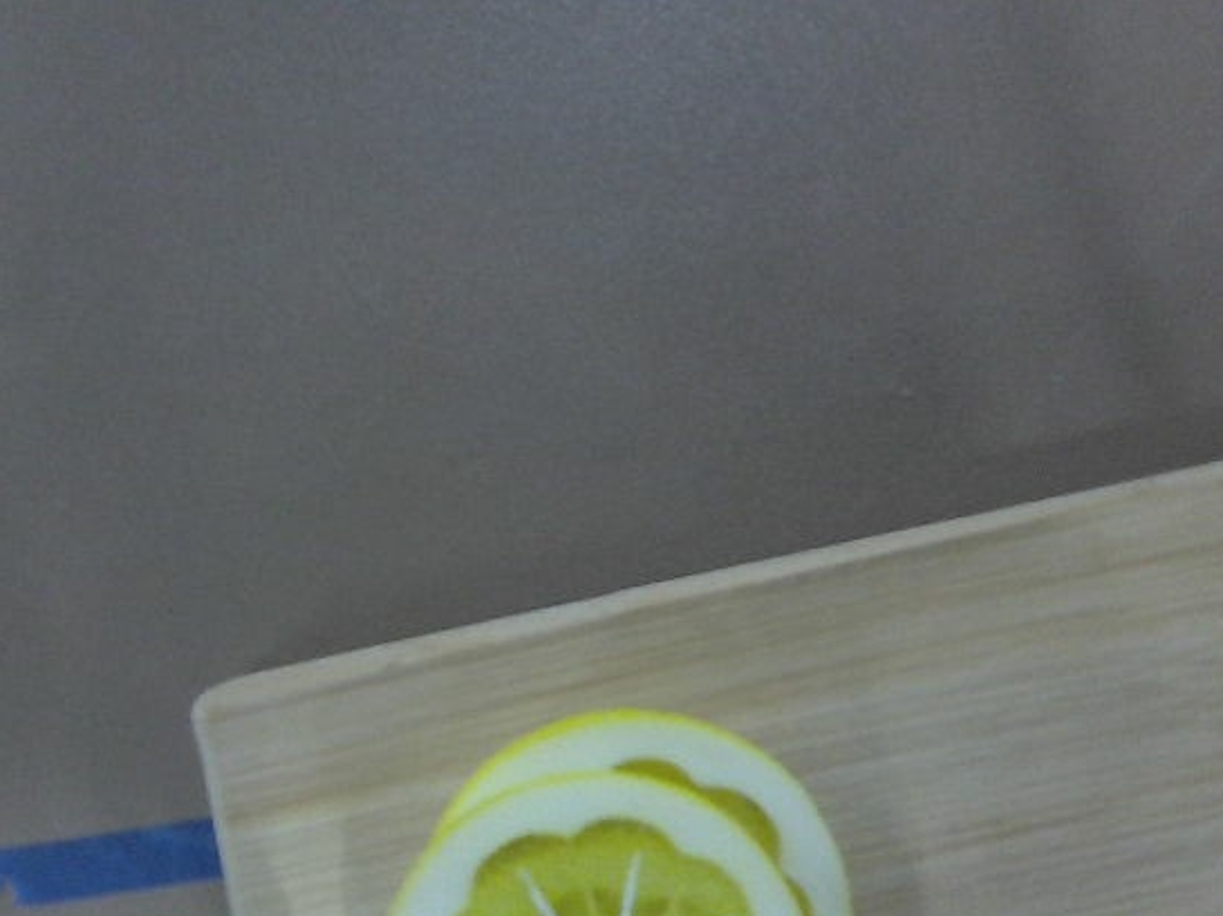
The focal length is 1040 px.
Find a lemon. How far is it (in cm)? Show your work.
Pixel: (583, 894)
Edge pixels: (399, 894), (789, 894)
Size in the image = 789 − 399 = 390 px
Real size ≈ 4.9 cm
Distance from the camera = focal length × real size ÷ size in the image = 1040 × 4.9 ÷ 390 = 13.1 cm
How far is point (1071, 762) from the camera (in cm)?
14.6
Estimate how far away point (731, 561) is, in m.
0.169
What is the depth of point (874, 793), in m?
0.148
